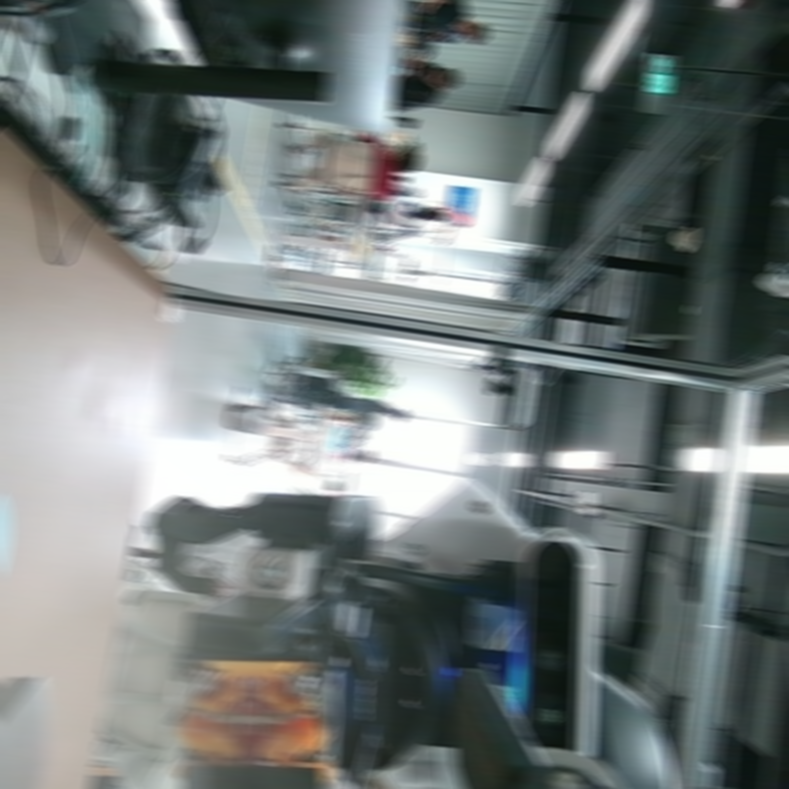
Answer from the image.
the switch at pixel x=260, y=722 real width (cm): 4
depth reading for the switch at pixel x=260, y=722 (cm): 21
